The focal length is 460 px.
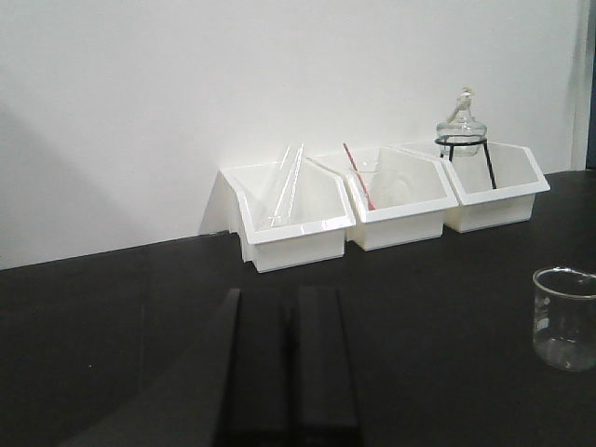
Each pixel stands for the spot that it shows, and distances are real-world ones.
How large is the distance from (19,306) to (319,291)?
0.61 metres

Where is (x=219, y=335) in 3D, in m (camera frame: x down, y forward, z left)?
(0.027, 0.093, 0.014)

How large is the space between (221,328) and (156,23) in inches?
27.93

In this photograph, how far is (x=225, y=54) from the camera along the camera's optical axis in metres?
0.75

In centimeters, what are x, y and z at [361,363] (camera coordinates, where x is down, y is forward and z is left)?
(3.0, 8.7, -1.4)

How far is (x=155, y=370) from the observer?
1.467ft

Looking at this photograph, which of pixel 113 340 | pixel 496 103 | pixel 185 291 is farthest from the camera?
pixel 496 103

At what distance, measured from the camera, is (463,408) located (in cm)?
36.3

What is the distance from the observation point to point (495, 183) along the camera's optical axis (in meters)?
0.79

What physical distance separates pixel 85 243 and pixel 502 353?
633 millimetres

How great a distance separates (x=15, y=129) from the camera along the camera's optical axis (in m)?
0.69

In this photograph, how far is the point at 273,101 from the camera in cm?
79.2

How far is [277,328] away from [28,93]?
728 mm

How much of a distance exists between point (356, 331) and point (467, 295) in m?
0.48

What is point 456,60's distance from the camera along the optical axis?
2.847ft

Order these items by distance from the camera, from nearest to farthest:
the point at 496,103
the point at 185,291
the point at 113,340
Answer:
the point at 113,340, the point at 185,291, the point at 496,103

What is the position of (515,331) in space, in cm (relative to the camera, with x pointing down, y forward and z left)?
(12.6, 45.6, -22.4)

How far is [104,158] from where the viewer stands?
0.74 metres

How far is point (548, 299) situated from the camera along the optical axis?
0.39m

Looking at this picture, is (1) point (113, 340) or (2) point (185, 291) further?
(2) point (185, 291)

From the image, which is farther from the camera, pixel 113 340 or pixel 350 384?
pixel 113 340

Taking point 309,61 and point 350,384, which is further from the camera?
point 309,61

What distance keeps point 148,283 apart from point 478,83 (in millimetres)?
704
